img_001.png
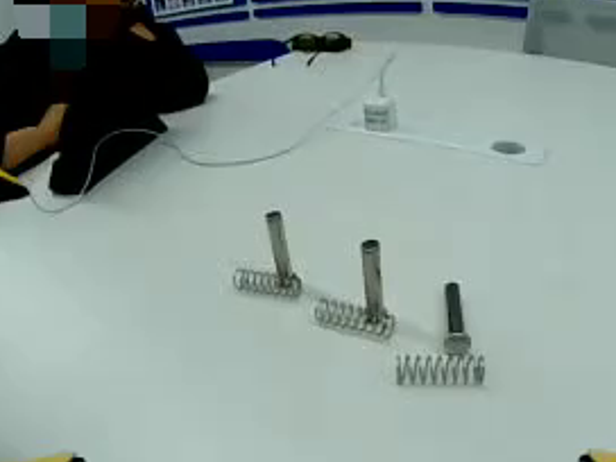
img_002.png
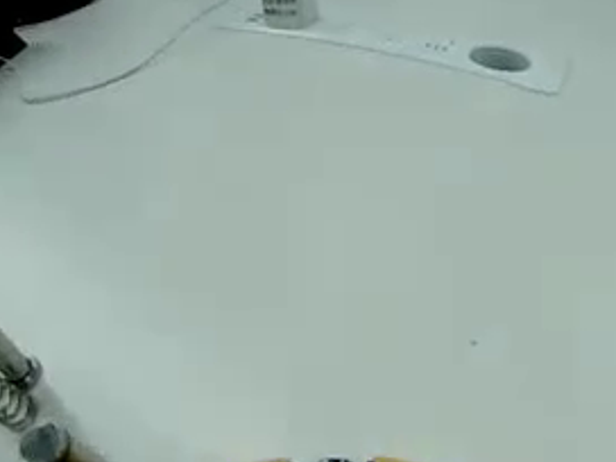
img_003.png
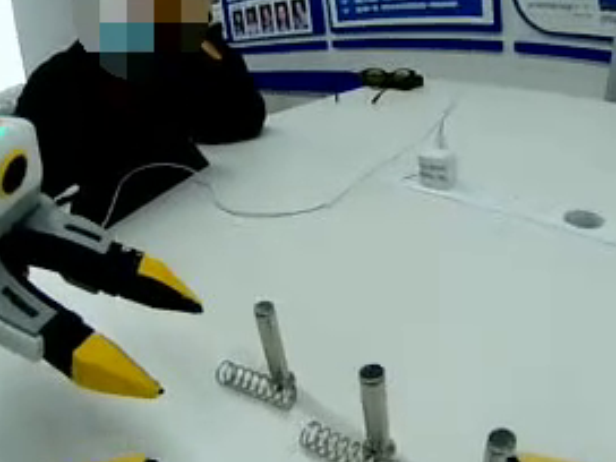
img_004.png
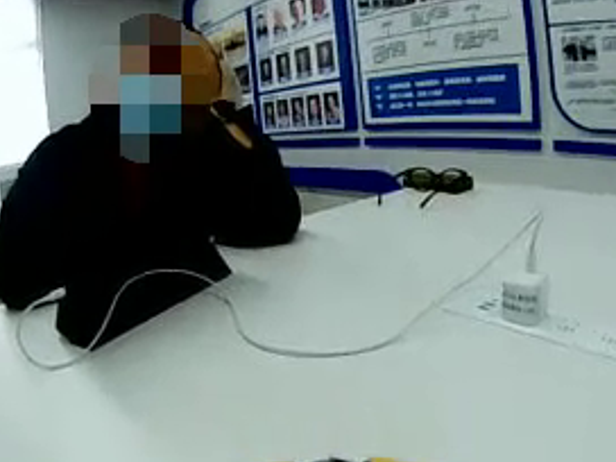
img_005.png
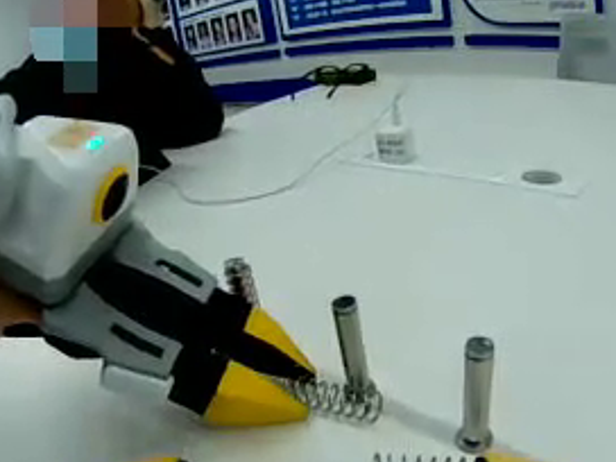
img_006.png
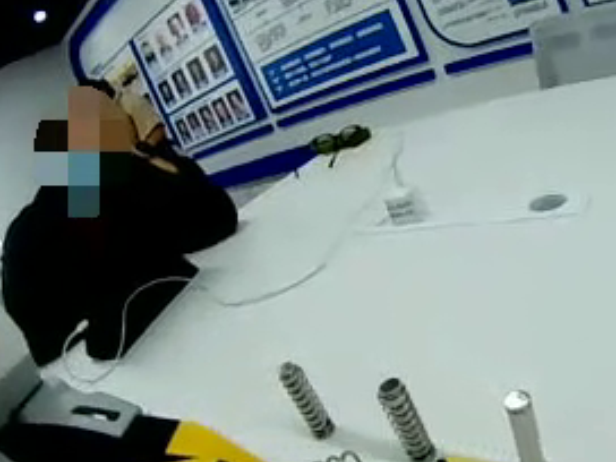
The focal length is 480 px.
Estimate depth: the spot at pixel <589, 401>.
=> 8.5 inches
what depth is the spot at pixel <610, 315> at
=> 10.5 inches
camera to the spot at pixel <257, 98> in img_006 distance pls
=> 123.3 inches
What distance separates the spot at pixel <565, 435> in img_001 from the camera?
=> 8.2 inches
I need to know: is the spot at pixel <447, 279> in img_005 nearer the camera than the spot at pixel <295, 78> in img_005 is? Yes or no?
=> yes
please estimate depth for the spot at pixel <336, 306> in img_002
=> 6.5 inches
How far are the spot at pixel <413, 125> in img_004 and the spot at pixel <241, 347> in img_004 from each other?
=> 96.3 inches
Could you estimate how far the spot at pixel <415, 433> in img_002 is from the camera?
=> 5.0 inches
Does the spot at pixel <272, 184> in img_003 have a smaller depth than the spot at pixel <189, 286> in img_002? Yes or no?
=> no
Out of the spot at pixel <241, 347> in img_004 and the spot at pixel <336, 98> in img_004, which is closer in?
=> the spot at pixel <241, 347> in img_004
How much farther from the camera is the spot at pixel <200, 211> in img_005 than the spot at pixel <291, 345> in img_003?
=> 7.8 inches
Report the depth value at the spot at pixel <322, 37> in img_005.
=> 107.5 inches
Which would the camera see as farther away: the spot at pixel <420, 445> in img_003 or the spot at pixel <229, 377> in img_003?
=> the spot at pixel <229, 377> in img_003
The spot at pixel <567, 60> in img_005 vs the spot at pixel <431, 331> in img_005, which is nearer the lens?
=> the spot at pixel <431, 331> in img_005
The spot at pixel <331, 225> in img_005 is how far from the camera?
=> 16.6 inches
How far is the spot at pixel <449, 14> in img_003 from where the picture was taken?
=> 87.8 inches
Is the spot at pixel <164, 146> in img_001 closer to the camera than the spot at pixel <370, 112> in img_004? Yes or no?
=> yes
